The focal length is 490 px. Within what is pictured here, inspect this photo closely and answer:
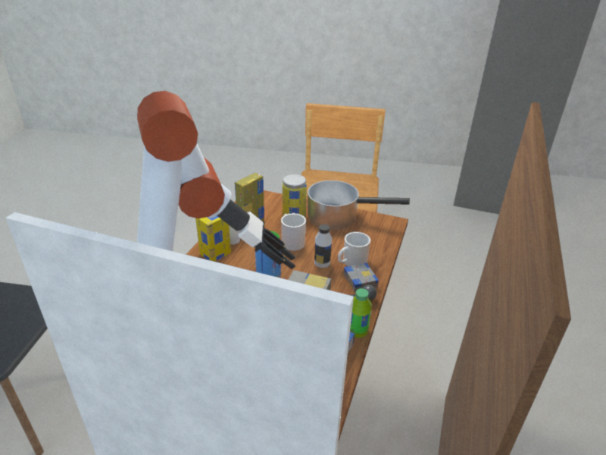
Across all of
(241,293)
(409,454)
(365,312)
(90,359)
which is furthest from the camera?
(409,454)

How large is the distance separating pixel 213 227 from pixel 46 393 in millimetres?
1278

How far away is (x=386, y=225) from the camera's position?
1.638m

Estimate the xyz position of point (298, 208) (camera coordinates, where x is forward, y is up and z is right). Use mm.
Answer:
(1603, 61, -16)

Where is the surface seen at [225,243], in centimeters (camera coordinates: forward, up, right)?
(145.7, -4.6, -23.2)

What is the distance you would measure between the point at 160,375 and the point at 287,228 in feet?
2.070

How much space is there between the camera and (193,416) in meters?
1.001

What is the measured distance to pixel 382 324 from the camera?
8.002ft

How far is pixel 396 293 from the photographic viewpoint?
8.657ft

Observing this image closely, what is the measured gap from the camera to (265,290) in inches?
28.92

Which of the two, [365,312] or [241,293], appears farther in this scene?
[365,312]

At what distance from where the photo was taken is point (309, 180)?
8.897 feet

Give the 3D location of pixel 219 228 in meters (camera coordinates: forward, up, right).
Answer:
(1.413, -0.003, -0.243)

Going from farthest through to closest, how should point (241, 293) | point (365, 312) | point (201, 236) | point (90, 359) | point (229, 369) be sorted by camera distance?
1. point (201, 236)
2. point (365, 312)
3. point (90, 359)
4. point (229, 369)
5. point (241, 293)

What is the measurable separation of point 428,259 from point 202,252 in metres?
1.769

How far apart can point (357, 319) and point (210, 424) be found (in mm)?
412

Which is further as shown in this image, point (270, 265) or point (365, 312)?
point (270, 265)

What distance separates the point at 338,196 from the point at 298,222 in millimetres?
250

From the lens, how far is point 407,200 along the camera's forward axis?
60.61 inches

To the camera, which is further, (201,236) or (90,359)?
(201,236)

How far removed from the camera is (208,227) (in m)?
1.381

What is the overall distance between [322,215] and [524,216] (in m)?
0.665

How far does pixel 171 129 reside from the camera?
0.922 metres
